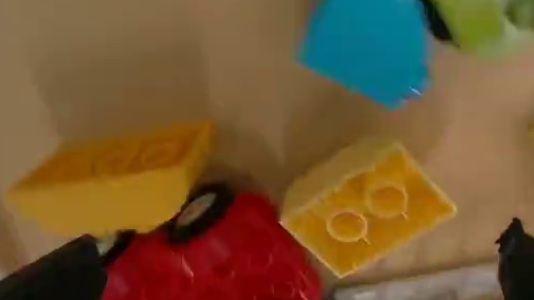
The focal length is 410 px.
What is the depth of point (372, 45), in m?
0.100
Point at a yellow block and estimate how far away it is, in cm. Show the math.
Pixel: (98, 187)
Edge pixels: (13, 203), (202, 170)
Apparent span = sqrt((202 - 13)**2 + (203 - 170)**2) = 192 px
Physical span ~ 6.3 cm
Depth = focal length * physical span / apparent span = 410 * 6.3 / 192 = 13.5 cm
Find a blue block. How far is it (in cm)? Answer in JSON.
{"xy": [365, 41], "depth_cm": 9.9}
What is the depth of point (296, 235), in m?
0.136
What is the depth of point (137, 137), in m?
0.148
